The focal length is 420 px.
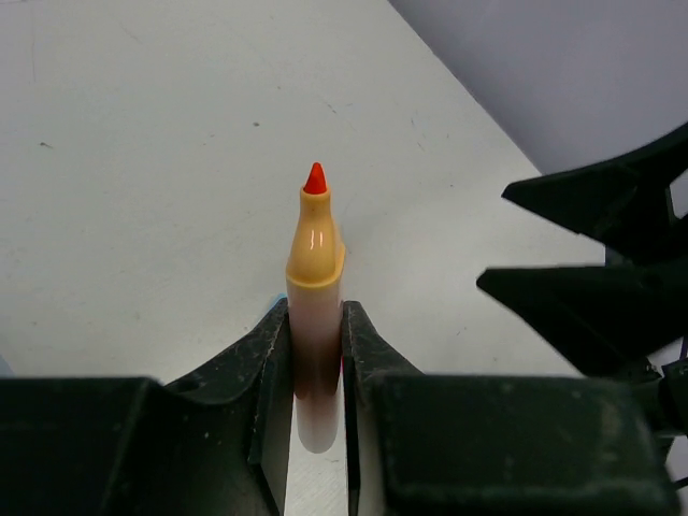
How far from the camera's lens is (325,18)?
24.25 inches

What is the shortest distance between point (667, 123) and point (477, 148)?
0.828 ft

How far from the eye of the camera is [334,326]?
11.8 cm

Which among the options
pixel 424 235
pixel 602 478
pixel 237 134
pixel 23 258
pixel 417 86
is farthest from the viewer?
pixel 417 86

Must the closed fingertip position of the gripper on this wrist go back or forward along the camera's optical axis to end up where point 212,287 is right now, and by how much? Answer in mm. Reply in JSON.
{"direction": "forward", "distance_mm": 227}

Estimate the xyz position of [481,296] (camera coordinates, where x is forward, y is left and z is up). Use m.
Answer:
(0.502, -0.173, -0.041)

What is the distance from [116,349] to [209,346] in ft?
0.230

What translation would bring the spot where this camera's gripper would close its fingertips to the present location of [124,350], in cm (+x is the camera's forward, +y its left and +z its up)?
(17.8, 16.0, -5.3)

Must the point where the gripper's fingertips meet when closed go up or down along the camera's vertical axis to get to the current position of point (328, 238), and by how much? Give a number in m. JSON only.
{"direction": "up", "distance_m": 0.023}

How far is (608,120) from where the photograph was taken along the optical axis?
62.2 cm

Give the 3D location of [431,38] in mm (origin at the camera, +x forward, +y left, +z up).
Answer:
(746, -171, 399)

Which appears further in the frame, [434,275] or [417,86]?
[417,86]

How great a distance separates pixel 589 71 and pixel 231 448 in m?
0.739

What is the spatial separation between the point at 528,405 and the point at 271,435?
0.061 metres

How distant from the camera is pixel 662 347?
0.628ft

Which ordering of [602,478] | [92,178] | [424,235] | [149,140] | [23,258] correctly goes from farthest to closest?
[424,235]
[149,140]
[92,178]
[23,258]
[602,478]

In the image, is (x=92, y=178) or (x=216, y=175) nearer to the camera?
(x=92, y=178)

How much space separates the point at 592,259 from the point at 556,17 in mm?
358

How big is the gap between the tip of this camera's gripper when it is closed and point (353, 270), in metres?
0.297

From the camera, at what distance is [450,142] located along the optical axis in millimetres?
608

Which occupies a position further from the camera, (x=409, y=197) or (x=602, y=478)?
(x=409, y=197)

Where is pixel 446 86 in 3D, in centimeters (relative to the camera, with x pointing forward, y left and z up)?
(66.6, -17.6, 27.8)

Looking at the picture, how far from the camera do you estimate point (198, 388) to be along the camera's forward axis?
0.239 ft

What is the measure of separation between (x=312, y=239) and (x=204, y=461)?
58mm

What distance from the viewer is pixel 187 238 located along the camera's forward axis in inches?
15.26

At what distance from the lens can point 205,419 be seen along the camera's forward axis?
1.83 inches

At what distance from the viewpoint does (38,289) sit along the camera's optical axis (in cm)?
32.1
